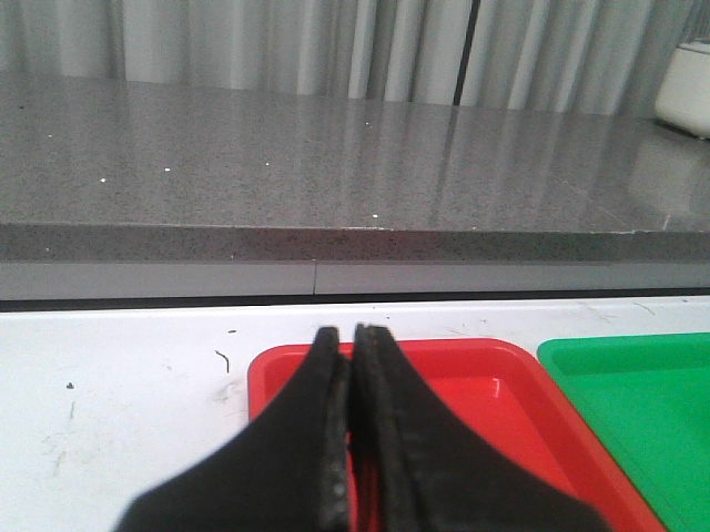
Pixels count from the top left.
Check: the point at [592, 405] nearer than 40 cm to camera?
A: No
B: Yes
A
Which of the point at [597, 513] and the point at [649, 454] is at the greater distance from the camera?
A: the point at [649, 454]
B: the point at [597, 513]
A
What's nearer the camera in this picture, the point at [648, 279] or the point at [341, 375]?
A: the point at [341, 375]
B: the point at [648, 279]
A
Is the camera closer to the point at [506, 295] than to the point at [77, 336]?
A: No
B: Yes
A
